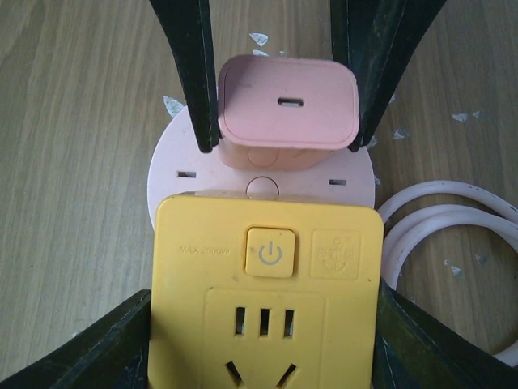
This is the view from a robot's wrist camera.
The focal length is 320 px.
**Question:** Give me the position of the yellow cube adapter, taking the gripper's closed fingertip point as the reference, in centimeters along the camera axes (x right, y up, z backward).
**Answer:** (0.1, 0.9, 1.4)

